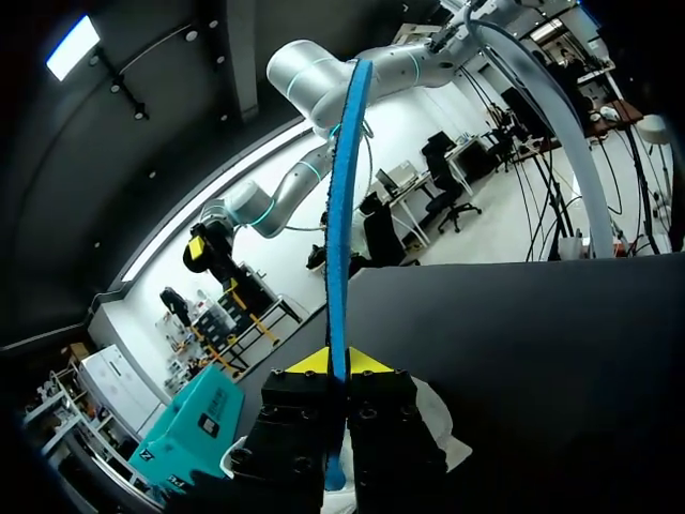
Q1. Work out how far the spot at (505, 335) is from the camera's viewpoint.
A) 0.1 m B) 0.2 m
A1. B)

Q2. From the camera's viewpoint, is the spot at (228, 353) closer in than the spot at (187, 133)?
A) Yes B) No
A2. B)

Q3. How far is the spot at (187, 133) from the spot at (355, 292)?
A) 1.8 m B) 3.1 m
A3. B)

